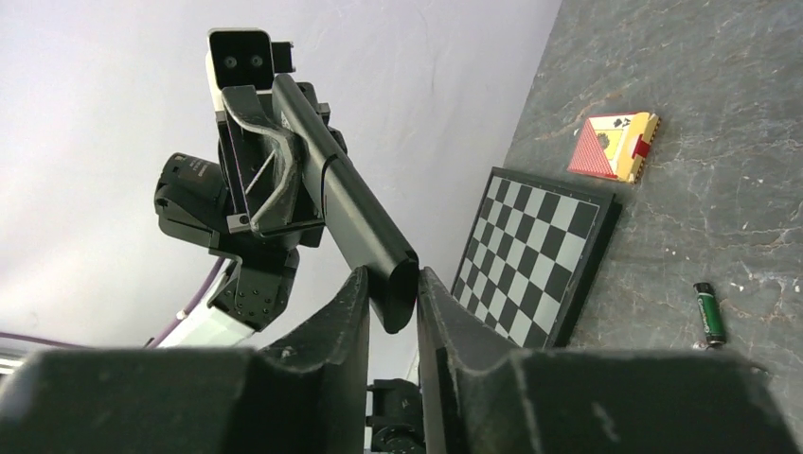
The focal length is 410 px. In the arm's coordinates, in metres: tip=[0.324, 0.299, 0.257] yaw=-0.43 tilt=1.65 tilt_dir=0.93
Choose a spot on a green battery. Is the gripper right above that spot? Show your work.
Green battery: pixel (706, 302)
Going straight down, the gripper lands at: (395, 274)
Error right in the image ≈ -0.029 m (measured in the arm's xy plane; from this camera angle, the point appears right of the landing spot)
Error up in the image ≈ 0.084 m (measured in the arm's xy plane; from this camera angle, the point appears below the landing spot)
Image right, in the arm's axes = (cos(yaw), sin(yaw)) = (cos(-0.43), sin(-0.43)) = (0.909, -0.417)
Image up, in the arm's axes = (-sin(yaw), cos(yaw)) = (0.417, 0.909)
Move = error right × image right + error up × image up = -0.029 × (0.909, -0.417) + 0.084 × (0.417, 0.909) = (0.009, 0.088) m
New position = tip + move = (0.324, 0.299) + (0.009, 0.088) = (0.333, 0.387) m
Distance to move = √(0.009² + 0.088²) = 0.088 m
Lined up (within 0.02 m)? 0.088 ≥ 0.02, so no
